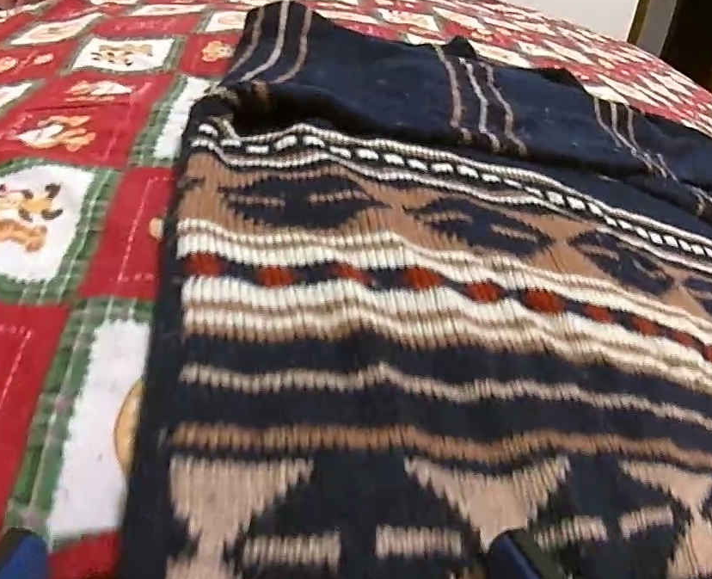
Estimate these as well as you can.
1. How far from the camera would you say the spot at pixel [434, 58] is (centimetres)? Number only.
38.0
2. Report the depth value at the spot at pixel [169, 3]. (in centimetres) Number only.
54.8
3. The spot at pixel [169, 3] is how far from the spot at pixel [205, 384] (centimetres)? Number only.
59.5
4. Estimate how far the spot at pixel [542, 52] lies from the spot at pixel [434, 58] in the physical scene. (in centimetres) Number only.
39.3
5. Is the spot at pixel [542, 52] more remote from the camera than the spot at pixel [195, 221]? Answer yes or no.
yes
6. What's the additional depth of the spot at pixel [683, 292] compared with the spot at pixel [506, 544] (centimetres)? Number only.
13.3
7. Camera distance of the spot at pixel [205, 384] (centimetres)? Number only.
12.4
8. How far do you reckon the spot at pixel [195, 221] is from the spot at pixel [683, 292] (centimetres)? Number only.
22.9
